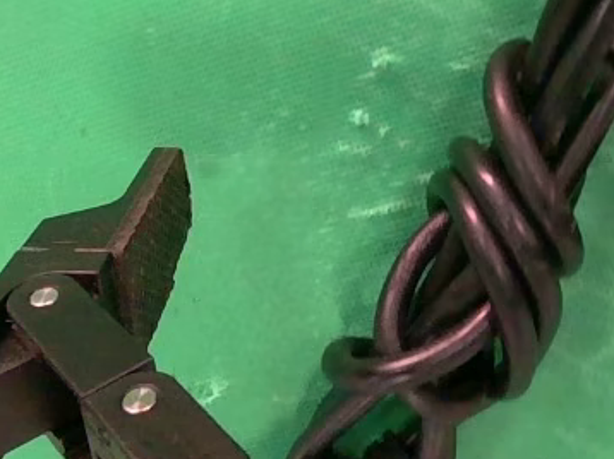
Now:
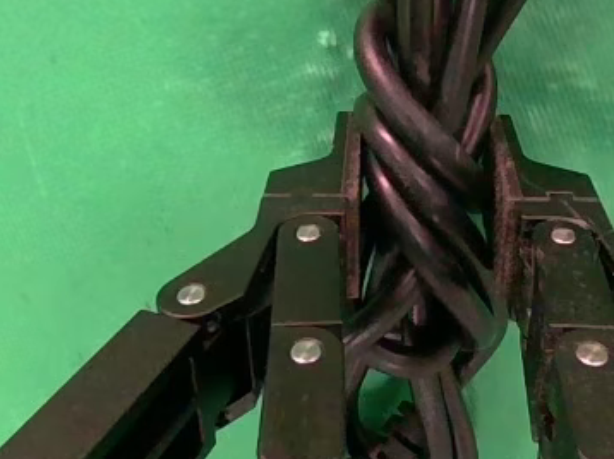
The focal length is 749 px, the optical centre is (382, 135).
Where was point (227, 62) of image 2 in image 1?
[257, 138]
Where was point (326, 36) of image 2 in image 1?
[359, 115]
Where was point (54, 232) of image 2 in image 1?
hidden
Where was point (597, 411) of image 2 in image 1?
on the gripper
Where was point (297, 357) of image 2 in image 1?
on the gripper
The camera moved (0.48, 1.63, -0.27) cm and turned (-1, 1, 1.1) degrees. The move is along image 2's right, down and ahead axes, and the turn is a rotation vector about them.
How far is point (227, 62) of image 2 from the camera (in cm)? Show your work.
In image 1: (257, 138)
Lens distortion: small
Corrected for the turn = (257, 138) rotated by (1, -1, -1.1) degrees = (243, 127)
Disparity in y = 127 - 62 = 65 px
Pixels from centre = 127 - 135 = -8 px
Depth = (focal length * move down - pixels from centre * move ahead) / disparity = (749 * 1.63 - (-8) * (-0.27)) / 65 = (1220.87 - 2.16) / 65 = 1218.71 / 65 = 18.7 cm
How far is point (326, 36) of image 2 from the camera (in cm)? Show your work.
In image 1: (359, 115)
Lens distortion: small
Corrected for the turn = (359, 115) rotated by (1, -1, -1.1) degrees = (345, 102)
Disparity in y = 102 - 36 = 66 px
Pixels from centre = 102 - 135 = -33 px
Depth = (focal length * move down - pixels from centre * move ahead) / disparity = (749 * 1.63 - (-33) * (-0.27)) / 66 = (1220.87 - 8.91) / 66 = 1211.96 / 66 = 18.4 cm
